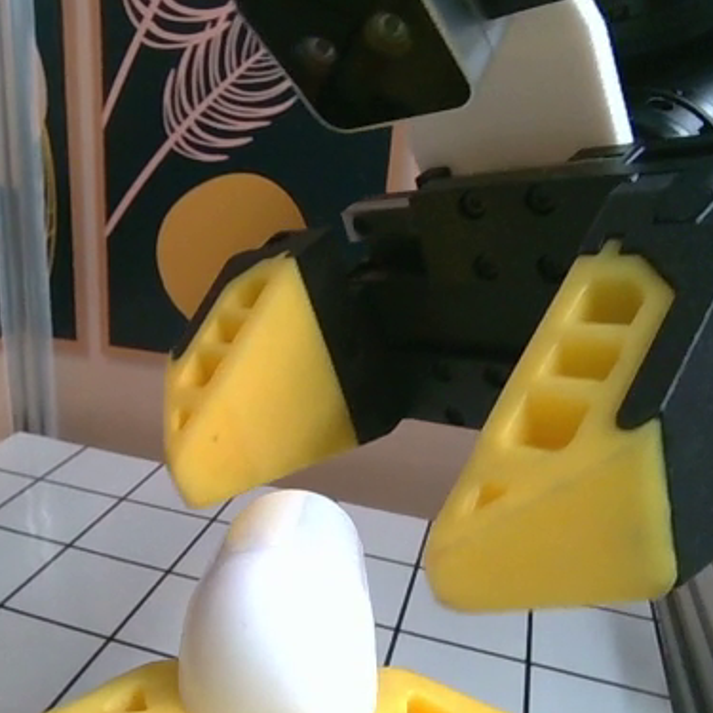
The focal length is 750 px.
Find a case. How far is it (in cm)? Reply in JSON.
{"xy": [278, 643], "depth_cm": 7.3}
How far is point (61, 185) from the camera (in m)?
0.84
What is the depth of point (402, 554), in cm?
70.2
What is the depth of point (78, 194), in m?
0.83
